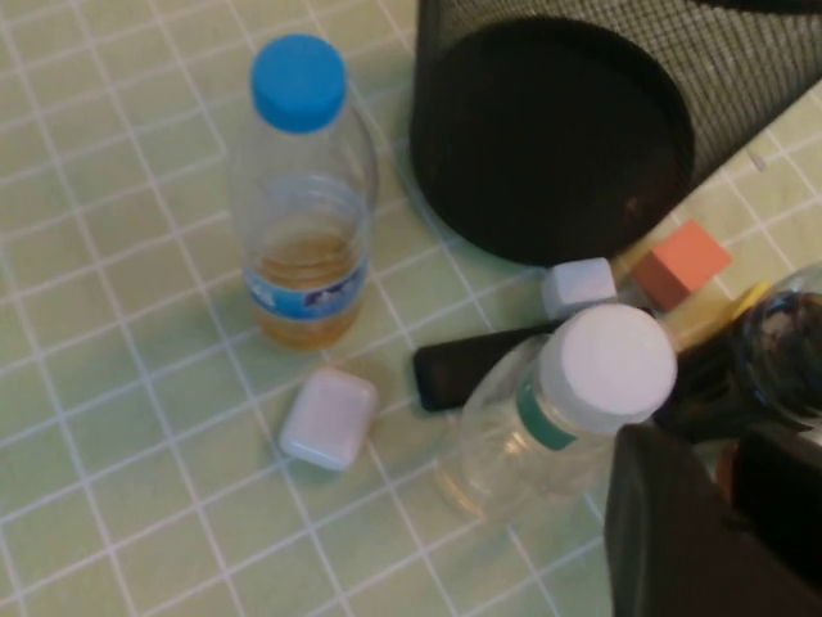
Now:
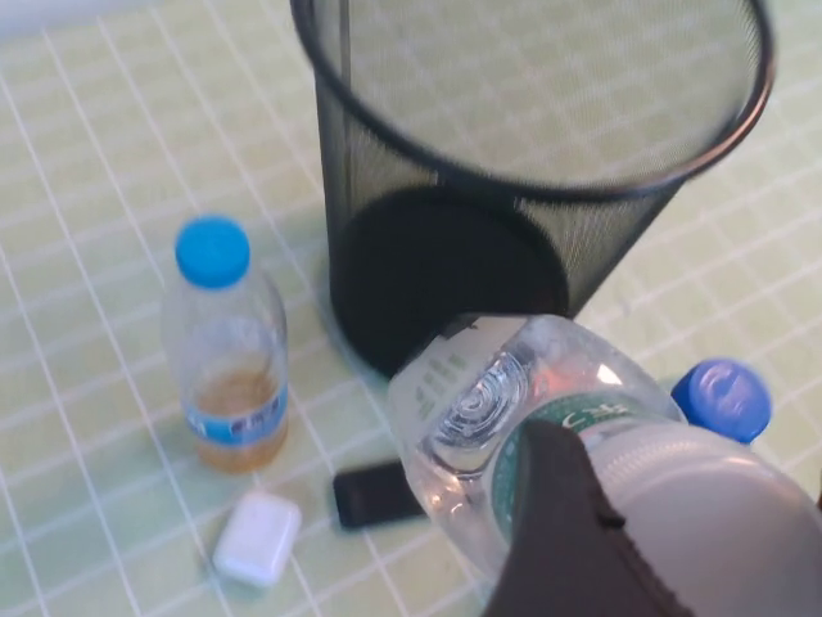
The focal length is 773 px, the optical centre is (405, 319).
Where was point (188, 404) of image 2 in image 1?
[253, 270]
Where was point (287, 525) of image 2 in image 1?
[361, 404]
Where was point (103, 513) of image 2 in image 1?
[158, 393]
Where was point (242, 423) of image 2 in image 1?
[317, 293]
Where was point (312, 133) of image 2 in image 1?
out of view
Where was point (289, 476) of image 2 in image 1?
[363, 355]
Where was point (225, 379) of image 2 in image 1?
[300, 244]
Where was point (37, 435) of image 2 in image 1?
[78, 305]
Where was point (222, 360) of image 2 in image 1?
[298, 220]
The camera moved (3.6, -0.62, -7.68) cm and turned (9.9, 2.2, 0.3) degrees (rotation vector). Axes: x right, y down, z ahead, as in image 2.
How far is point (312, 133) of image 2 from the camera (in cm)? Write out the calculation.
Match in image 1: out of view, so can't triangulate
Estimated depth ≈ 67.4 cm
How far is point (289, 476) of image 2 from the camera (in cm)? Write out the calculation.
Match in image 1: (363, 355)
Lens distortion: small
Corrected for the turn = (363, 355) rotated by (-9.9, -2.2, -0.3) degrees = (332, 492)
Shift in x = 332 - 289 = 43 px
Pixels from centre = 332 - 405 = -73 px
Depth = (focal length · move right - pixels from centre · move ahead) / shift = (773 · 3.6 - (-73) · (-7.68)) / 43 = (2782.8 - 560.64) / 43 = 2222.16 / 43 = 51.7 cm
